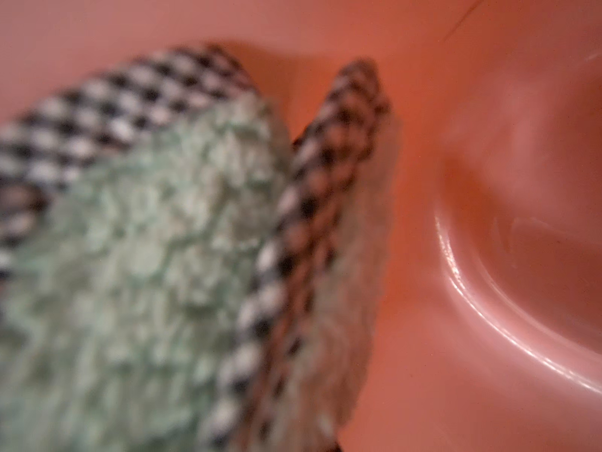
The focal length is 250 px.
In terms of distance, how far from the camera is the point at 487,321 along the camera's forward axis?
0.417 feet

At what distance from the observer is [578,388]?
112mm

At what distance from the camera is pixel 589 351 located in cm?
11.1

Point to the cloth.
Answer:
(136, 255)

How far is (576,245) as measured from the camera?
10.7cm

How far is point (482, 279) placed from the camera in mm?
127

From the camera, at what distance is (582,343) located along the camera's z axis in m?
0.111

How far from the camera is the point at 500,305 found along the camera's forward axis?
124mm

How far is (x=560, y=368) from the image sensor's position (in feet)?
0.377
